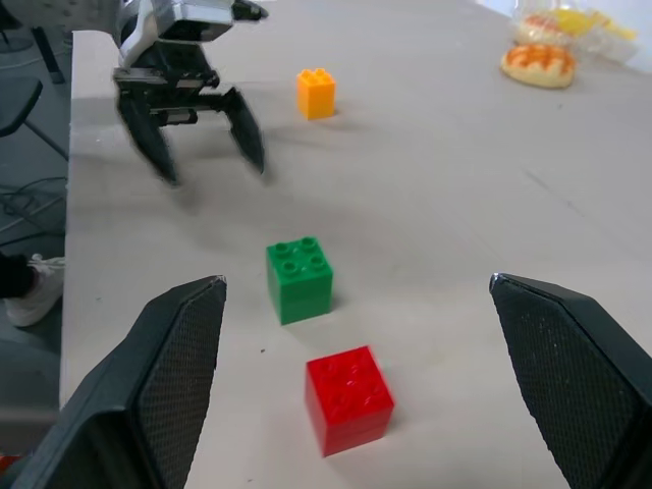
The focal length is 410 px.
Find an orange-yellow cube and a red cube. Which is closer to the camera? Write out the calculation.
Orange-yellow cube: pixel (316, 86), depth ≈ 39.3 cm
Red cube: pixel (349, 402), depth ≈ 15.7 cm
Comparison: 15.7 < 39.3
Closer: red cube
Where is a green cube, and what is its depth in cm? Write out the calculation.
Pixel: (300, 272)
Opposite edges: (290, 243), (310, 317)
Size in the image = sqrt((310 - 290)^2 + (317 - 243)^2) = 77 px
True size ≈ 4.3 cm
Depth = focal length * true size / size in the image = 410 * 4.3 / 77 = 22.9 cm
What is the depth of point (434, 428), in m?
0.187
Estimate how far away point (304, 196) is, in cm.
31.5
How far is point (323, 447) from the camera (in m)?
0.171
